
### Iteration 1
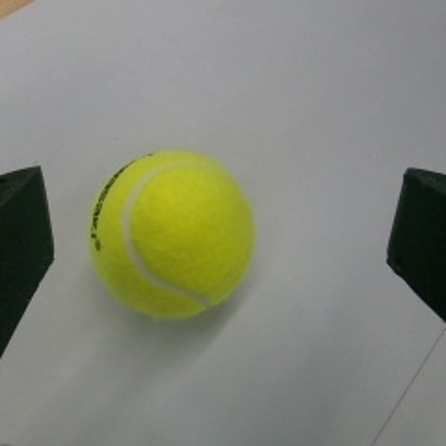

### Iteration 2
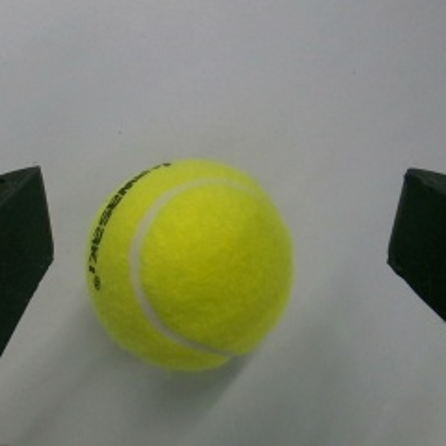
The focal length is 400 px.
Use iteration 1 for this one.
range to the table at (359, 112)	24 cm
